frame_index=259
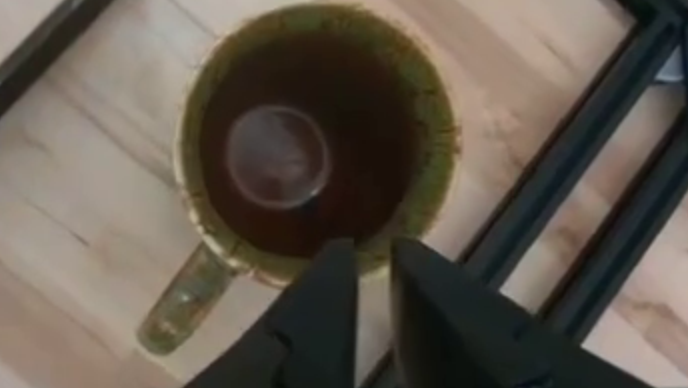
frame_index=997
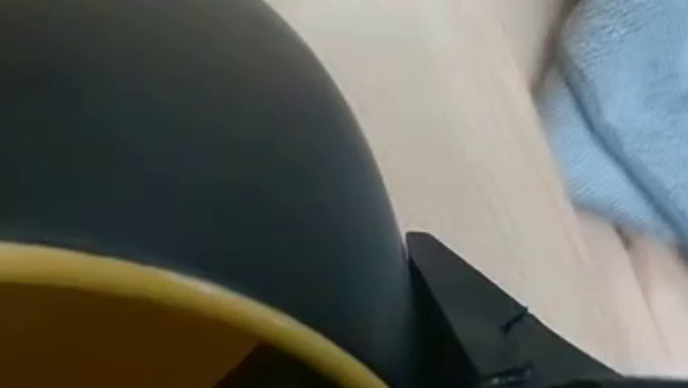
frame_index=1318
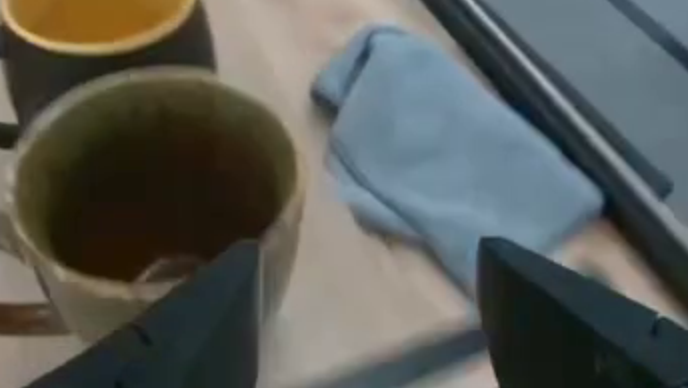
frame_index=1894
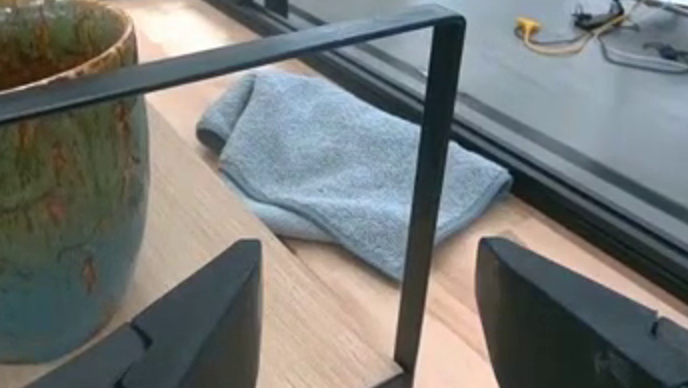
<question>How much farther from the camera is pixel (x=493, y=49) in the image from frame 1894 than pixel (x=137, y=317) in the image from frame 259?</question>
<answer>2.720 m</answer>
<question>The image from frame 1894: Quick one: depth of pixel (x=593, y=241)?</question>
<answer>approximately 0.386 m</answer>
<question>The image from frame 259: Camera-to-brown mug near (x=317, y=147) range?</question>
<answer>approximately 0.322 m</answer>
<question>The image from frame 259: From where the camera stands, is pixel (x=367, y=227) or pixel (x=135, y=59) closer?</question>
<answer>pixel (x=367, y=227)</answer>
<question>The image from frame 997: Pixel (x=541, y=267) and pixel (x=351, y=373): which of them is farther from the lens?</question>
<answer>pixel (x=541, y=267)</answer>
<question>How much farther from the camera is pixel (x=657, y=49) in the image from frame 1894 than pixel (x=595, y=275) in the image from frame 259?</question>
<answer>2.695 m</answer>
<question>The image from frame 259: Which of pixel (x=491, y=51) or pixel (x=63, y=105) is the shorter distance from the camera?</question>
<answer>pixel (x=63, y=105)</answer>
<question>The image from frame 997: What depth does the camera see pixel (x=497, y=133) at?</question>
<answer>approximately 0.205 m</answer>
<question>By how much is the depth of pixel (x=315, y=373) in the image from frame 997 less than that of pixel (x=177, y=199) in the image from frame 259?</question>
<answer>0.256 m</answer>
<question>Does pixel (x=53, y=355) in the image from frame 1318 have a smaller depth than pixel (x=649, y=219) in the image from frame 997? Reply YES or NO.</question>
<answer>NO</answer>
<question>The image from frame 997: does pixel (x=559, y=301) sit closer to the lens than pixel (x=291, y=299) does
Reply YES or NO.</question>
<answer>NO</answer>
